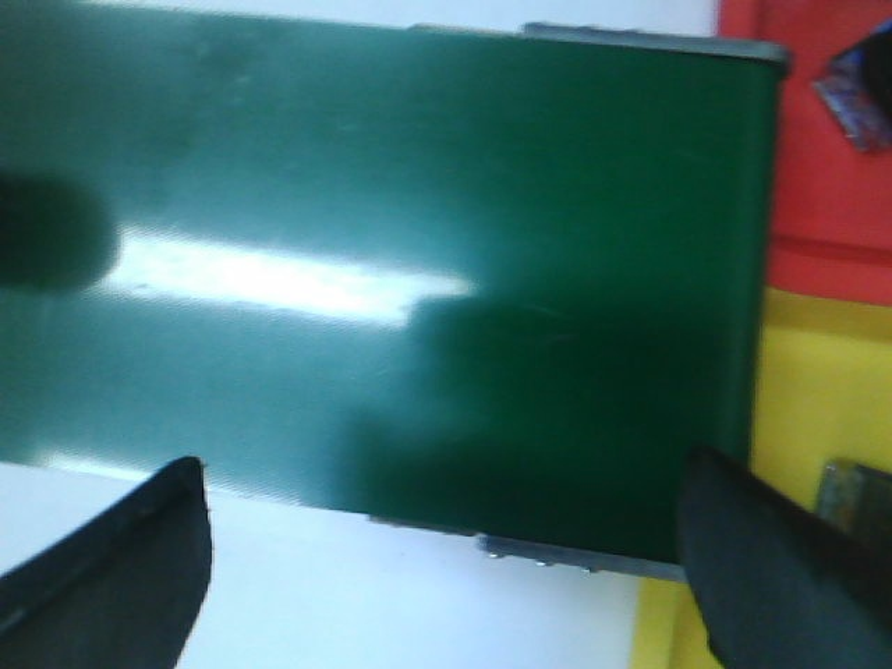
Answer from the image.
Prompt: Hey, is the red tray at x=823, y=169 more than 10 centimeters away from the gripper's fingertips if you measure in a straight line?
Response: yes

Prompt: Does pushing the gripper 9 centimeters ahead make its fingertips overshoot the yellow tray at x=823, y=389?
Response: no

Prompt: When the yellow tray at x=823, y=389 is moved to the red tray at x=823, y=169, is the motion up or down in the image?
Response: up

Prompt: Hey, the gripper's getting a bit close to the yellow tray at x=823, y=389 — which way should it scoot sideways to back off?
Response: left

